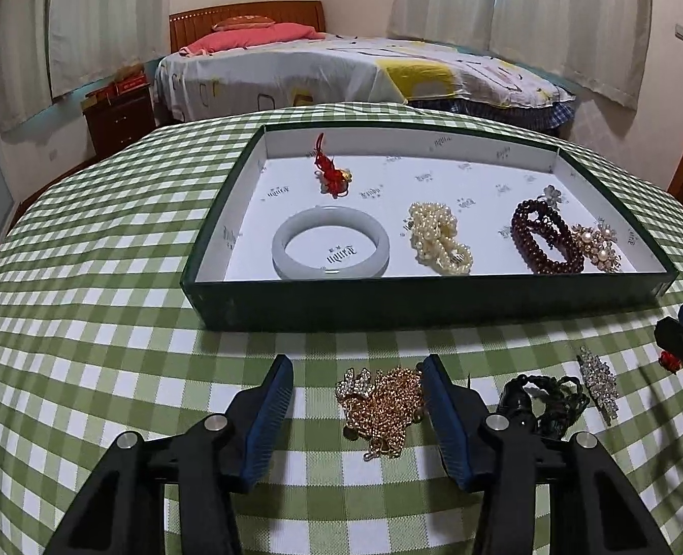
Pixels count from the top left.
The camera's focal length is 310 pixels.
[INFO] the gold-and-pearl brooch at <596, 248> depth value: 18.3 centimeters
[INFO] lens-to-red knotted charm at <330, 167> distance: 24.1 centimeters
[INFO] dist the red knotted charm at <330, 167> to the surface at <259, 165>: 6.8 centimeters
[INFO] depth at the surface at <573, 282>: 12.8 centimeters
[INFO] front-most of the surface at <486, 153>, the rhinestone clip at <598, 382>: The rhinestone clip at <598, 382>
